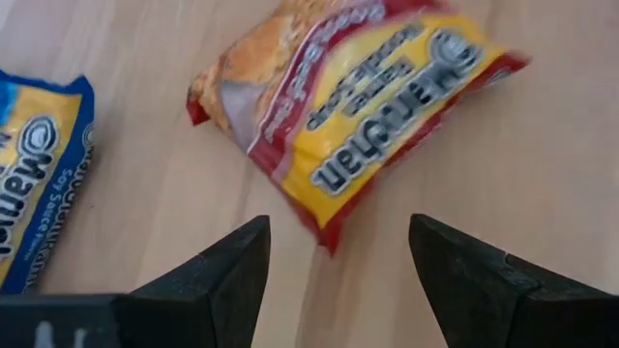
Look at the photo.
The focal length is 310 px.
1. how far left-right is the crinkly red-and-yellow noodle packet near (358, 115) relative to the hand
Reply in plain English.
About 1.0 centimeters to the right.
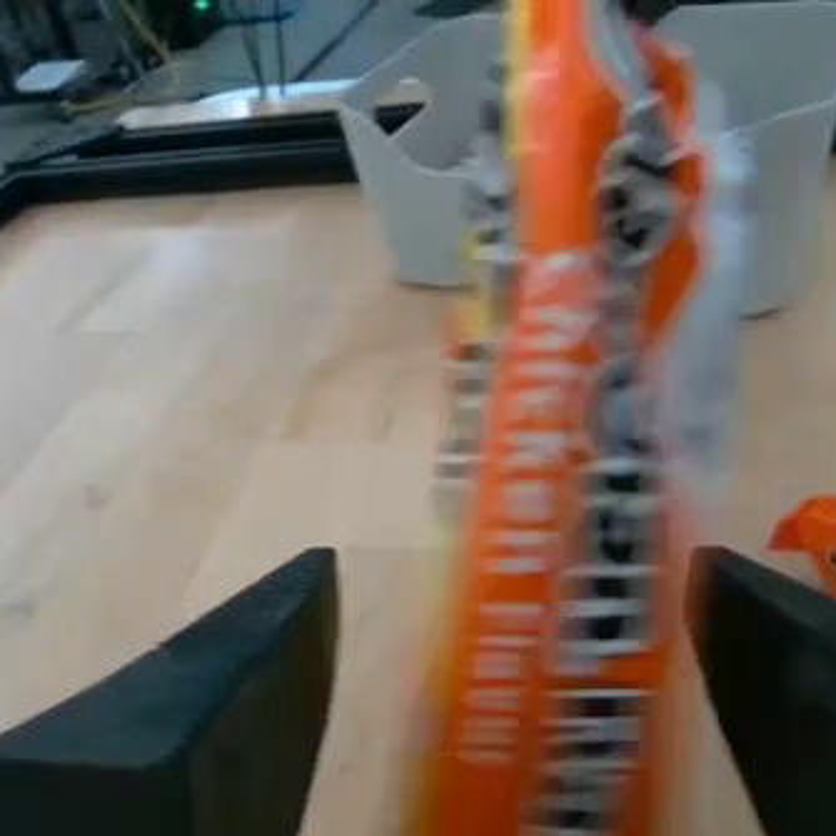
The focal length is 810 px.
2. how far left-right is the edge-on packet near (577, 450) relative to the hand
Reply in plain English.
About 0.4 centimeters to the right.
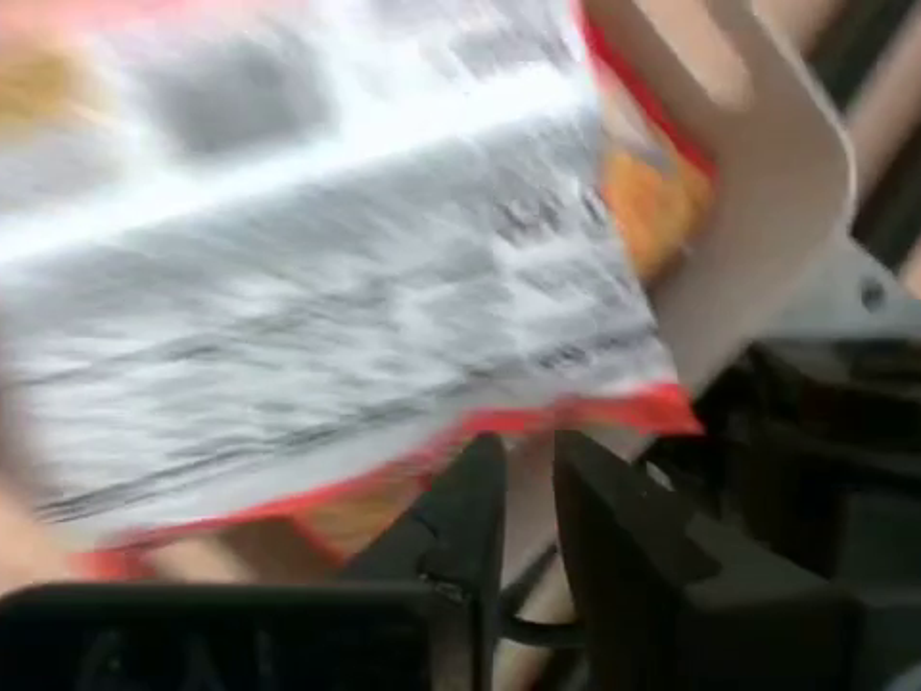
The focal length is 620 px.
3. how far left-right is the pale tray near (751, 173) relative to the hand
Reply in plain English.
About 7.2 centimeters to the right.
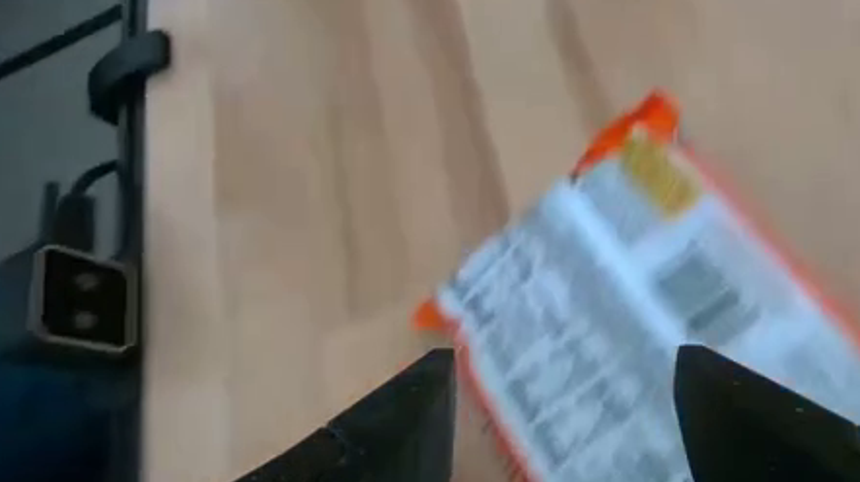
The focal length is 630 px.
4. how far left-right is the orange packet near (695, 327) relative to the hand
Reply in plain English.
About 4.4 centimeters to the right.
